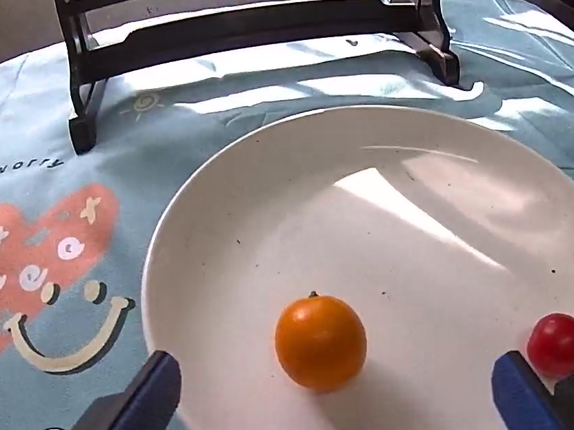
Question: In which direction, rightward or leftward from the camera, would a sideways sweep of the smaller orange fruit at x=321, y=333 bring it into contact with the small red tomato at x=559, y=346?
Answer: rightward

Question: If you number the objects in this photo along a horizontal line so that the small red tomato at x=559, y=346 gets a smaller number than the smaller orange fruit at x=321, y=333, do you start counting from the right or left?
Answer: right

